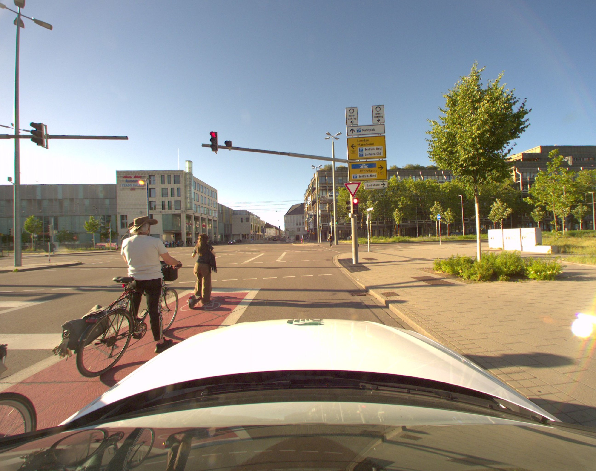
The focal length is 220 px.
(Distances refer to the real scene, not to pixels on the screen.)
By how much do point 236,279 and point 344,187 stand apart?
680 centimetres

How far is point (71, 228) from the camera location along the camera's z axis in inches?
2335

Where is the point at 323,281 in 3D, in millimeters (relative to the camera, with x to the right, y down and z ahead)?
(675, 1516, 7198)

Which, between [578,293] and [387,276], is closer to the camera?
[578,293]

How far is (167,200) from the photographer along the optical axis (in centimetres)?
6134

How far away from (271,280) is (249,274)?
150cm

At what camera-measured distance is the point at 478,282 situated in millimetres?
6008

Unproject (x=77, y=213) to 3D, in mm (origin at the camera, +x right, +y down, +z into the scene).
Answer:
(-60107, -5576, 59604)

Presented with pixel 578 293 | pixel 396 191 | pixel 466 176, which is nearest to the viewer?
pixel 578 293

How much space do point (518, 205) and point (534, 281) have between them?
74.6m

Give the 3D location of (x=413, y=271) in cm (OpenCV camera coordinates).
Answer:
(403, 133, 810)

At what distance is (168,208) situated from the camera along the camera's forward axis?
202 feet

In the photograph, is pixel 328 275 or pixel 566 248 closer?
pixel 328 275

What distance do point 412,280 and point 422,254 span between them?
27.9 feet

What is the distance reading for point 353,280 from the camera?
746cm

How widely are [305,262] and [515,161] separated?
908 cm

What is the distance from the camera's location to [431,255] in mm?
12899

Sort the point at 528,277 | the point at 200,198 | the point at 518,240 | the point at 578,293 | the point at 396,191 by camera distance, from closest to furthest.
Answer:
1. the point at 578,293
2. the point at 528,277
3. the point at 518,240
4. the point at 396,191
5. the point at 200,198

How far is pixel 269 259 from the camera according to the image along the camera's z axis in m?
14.0

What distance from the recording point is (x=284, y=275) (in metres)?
8.55

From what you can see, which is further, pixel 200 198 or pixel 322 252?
pixel 200 198

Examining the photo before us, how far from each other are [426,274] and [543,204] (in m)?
19.2

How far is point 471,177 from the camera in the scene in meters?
7.36
